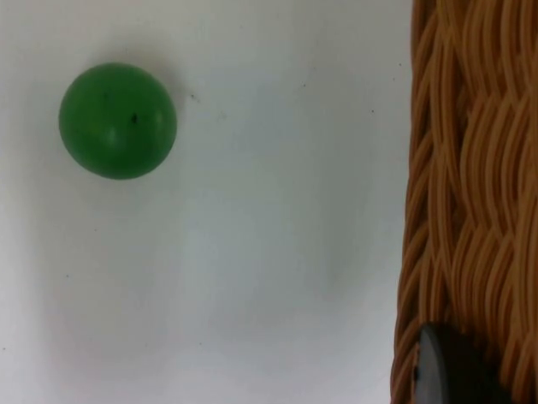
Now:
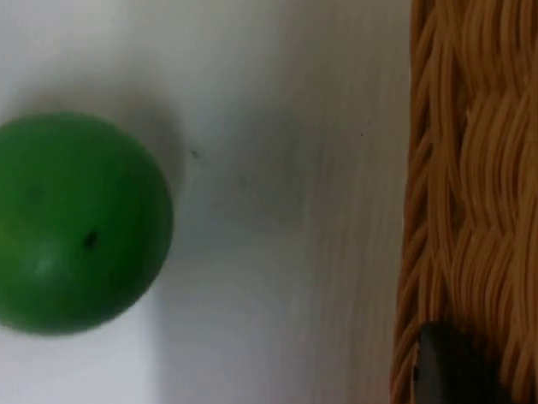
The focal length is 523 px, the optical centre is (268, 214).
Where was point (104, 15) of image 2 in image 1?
[137, 14]
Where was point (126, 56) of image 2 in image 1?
[149, 37]
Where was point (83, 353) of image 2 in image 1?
[130, 214]
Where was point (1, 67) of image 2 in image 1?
[82, 44]
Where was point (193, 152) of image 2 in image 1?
[192, 95]
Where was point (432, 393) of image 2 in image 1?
on the gripper
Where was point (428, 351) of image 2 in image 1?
on the gripper
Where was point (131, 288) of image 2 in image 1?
[155, 155]
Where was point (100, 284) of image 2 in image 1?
[139, 149]
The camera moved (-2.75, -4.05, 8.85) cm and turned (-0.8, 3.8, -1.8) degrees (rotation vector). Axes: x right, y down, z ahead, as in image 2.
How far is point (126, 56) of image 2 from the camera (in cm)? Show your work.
In image 1: (149, 37)
Lens distortion: small
With the camera's turn undone = (149, 37) rotated by (0.8, -3.8, 1.8) degrees = (117, 21)
Shift in y = 21 − 56 = -35 px
Pixels from centre = 21 − 214 = -193 px
Depth = (focal length × move down − pixels from centre × move ahead) / shift = (523 × (-4.05) − (-193) × 8.85) / (-35) = (-2118.15 − (-1708.05)) / (-35) = -410.1 / (-35) = 11.7 cm
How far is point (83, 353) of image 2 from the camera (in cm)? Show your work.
In image 1: (130, 214)
Lens distortion: small
With the camera's turn undone = (130, 214) rotated by (0.8, -3.8, 1.8) degrees = (92, 202)
Shift in y = 202 − 353 = -151 px
Pixels from centre = 202 − 214 = -12 px
Depth = (focal length × move down − pixels from centre × move ahead) / shift = (523 × (-4.05) − (-12) × 8.85) / (-151) = (-2118.15 − (-106.2)) / (-151) = -2011.95 / (-151) = 13.3 cm
